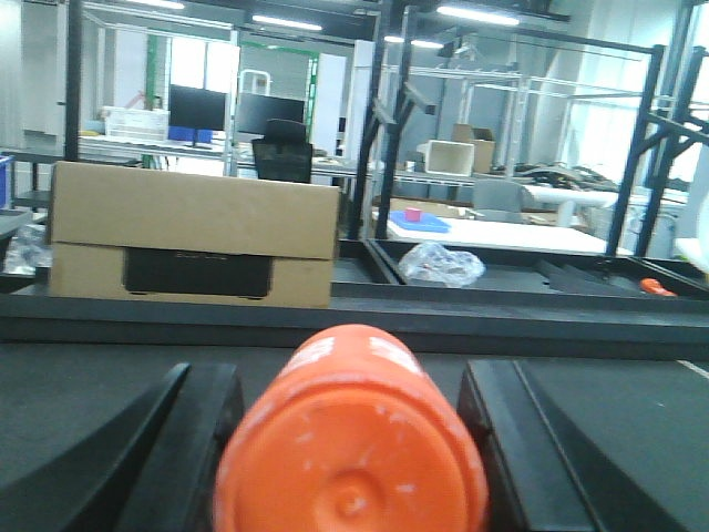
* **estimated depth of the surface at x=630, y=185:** 217.0 centimeters
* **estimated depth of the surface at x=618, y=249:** 240.2 centimeters
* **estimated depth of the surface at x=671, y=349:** 112.2 centimeters
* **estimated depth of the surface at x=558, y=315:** 128.7 centimeters
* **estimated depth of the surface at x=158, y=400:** 9.4 centimeters
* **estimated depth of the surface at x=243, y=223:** 93.5 centimeters
